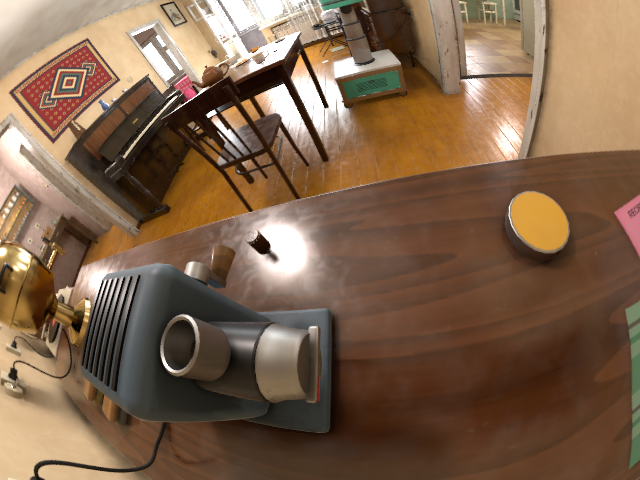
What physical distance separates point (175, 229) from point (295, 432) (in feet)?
7.025

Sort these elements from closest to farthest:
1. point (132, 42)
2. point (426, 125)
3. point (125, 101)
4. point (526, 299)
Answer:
1. point (526, 299)
2. point (426, 125)
3. point (125, 101)
4. point (132, 42)

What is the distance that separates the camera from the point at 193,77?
3.324 metres

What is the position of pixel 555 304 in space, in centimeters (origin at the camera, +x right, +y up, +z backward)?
(24.0, -6.6, -16.2)

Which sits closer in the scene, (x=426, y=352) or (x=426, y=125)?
(x=426, y=352)

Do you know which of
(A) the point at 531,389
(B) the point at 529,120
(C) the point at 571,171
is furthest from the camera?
(B) the point at 529,120

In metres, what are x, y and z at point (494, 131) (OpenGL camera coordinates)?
(1.157, 0.719, -1.231)

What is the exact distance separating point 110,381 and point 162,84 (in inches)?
162.36

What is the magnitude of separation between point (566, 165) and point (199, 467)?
0.660m

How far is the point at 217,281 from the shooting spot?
7.87 inches

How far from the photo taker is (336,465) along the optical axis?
0.543 feet

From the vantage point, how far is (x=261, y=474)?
0.576ft

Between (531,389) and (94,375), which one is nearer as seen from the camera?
(94,375)

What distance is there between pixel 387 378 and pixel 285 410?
4.11 inches

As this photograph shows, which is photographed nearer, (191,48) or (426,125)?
(426,125)

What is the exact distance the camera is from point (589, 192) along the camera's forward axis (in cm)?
18.7

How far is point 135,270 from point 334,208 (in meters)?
0.250

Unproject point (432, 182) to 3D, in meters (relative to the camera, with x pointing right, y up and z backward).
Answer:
(0.148, 0.076, -0.294)

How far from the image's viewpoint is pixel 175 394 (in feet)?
0.367

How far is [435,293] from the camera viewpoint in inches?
8.86

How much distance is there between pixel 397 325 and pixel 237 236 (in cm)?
27.0

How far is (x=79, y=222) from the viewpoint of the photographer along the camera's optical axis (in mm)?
2624

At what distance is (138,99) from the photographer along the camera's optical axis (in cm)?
192.2
